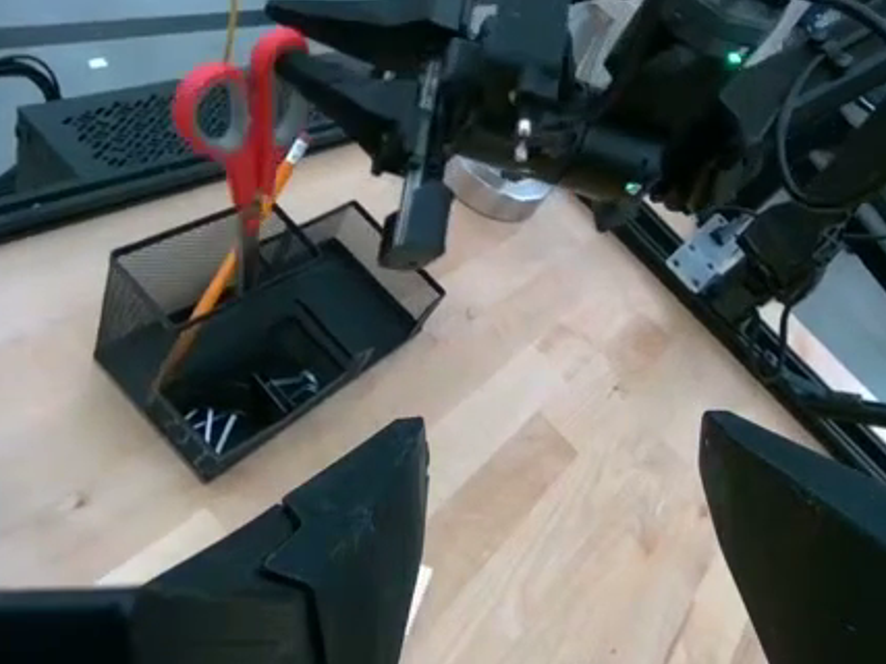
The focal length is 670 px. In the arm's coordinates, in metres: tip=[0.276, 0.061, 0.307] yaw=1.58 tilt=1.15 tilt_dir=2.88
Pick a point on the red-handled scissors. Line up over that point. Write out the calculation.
Red-handled scissors: pixel (233, 106)
Spot straight below the gripper: below the picture
Error right in the picture ≈ -0.077 m
Error up in the picture ≈ 0.223 m
Picture right, in the arm's axes = (cos(yaw), sin(yaw)) = (cos(1.58), sin(1.58)) = (-0.009, 1.000)
Picture up, in the arm's axes = (-sin(yaw), cos(yaw)) = (-1.000, -0.009)
Move = error right · picture right + error up · picture up = -0.077 · (-0.009, 1.000) + 0.223 · (-1.000, -0.009) = (-0.222, -0.079) m
Goal = tip + move = (0.276, 0.061) + (-0.222, -0.079) = (0.054, -0.018) m
Distance to move = √((-0.222)² + (-0.079)²) = 0.236 m
Lined up before the move (within 0.02 m)? 0.236 ≥ 0.02, so no
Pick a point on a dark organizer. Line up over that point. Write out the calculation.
Dark organizer: pixel (262, 343)
Spot straight below the gripper: below the picture
Error right in the picture ≈ -0.015 m
Error up in the picture ≈ 0.219 m
Picture right, in the arm's axes = (cos(yaw), sin(yaw)) = (cos(1.58), sin(1.58)) = (-0.009, 1.000)
Picture up, in the arm's axes = (-sin(yaw), cos(yaw)) = (-1.000, -0.009)
Move = error right · picture right + error up · picture up = -0.015 · (-0.009, 1.000) + 0.219 · (-1.000, -0.009) = (-0.219, -0.017) m
Goal = tip + move = (0.276, 0.061) + (-0.219, -0.017) = (0.057, 0.044) m
Distance to move = √((-0.219)² + (-0.017)²) = 0.220 m
Lined up before the move (within 0.02 m)? 0.220 ≥ 0.02, so no
